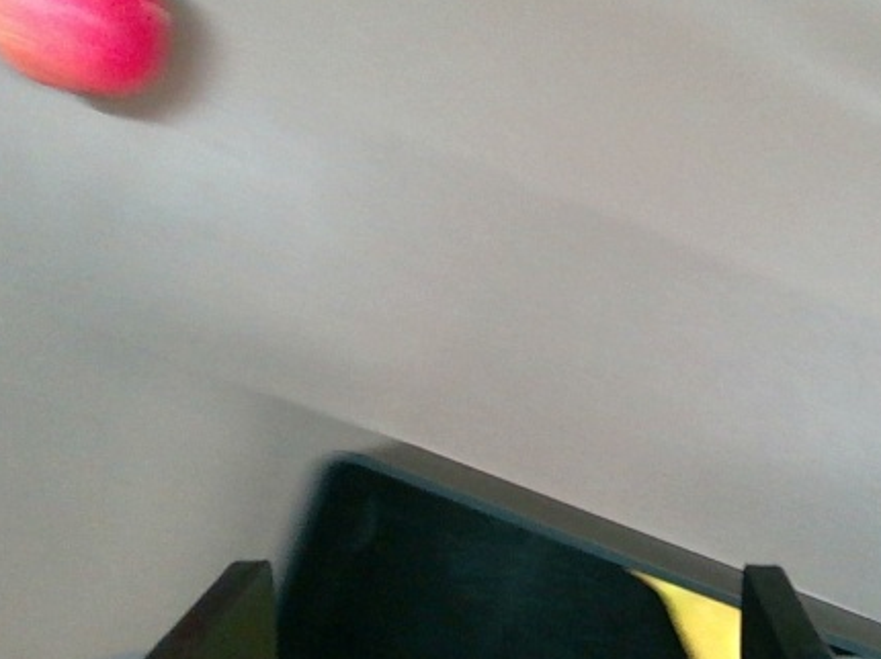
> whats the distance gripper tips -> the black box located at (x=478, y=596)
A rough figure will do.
27 cm
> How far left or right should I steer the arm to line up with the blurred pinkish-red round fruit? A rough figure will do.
Left by 21 cm
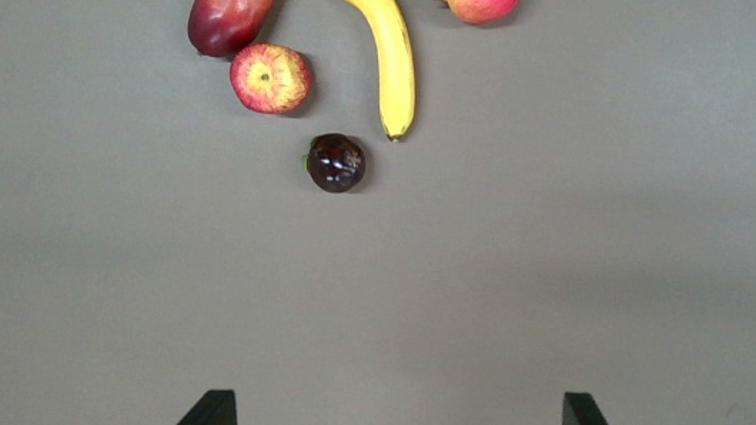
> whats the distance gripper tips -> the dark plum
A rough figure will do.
42 cm
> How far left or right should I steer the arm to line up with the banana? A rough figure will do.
Left by 4 cm
